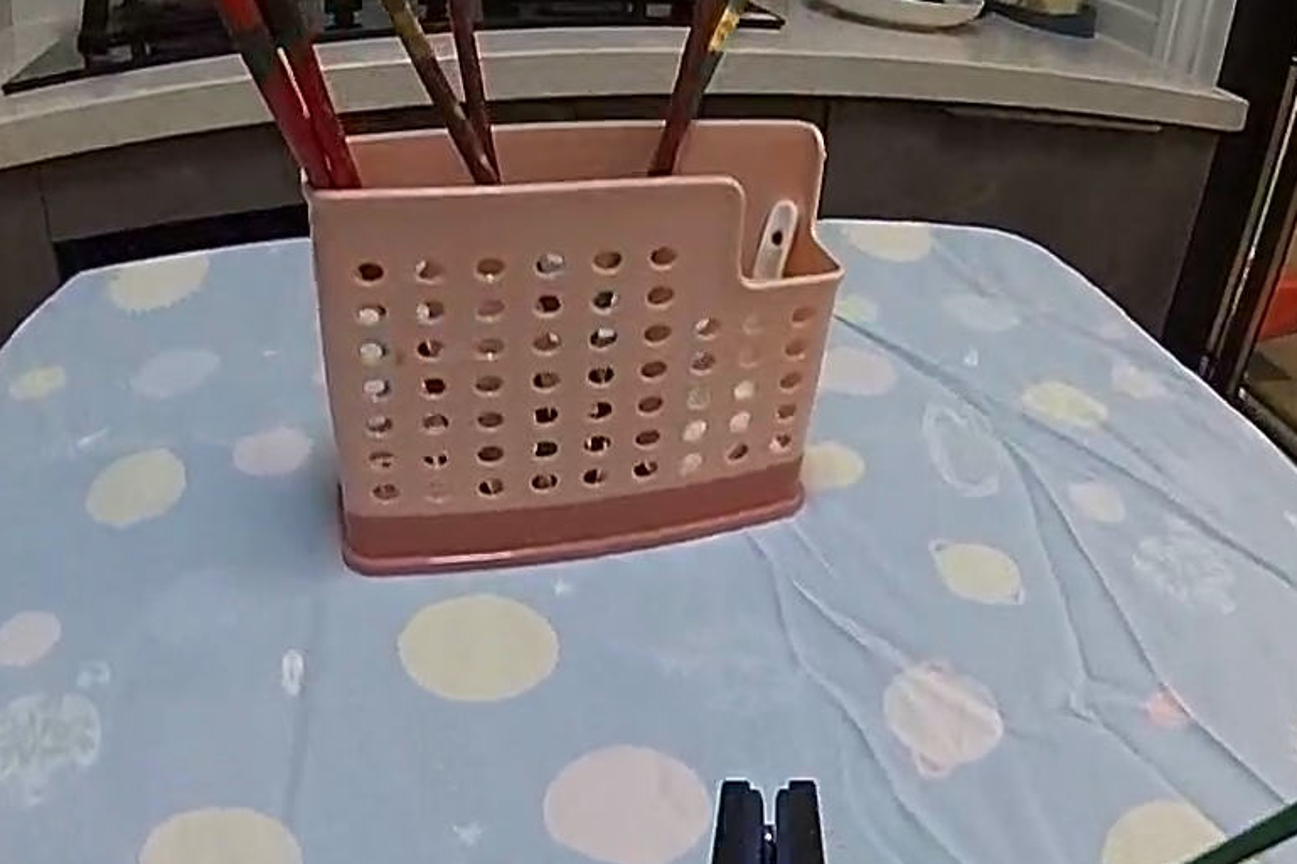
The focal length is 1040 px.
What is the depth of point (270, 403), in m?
0.435
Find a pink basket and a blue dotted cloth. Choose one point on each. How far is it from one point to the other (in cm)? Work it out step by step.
Pink basket: pixel (556, 361), depth ≈ 33.5 cm
Blue dotted cloth: pixel (162, 802), depth ≈ 26.9 cm
Gap across the image ≈ 17.9 cm
Depth gap = 33.5 - 26.9 = 6.6 cm
Straight-line distance = sqrt(gap across the image^2 + depth gap^2) = sqrt(17.9^2 + 6.6^2) = 19.1 cm
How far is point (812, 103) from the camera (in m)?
0.903
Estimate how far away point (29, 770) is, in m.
0.265
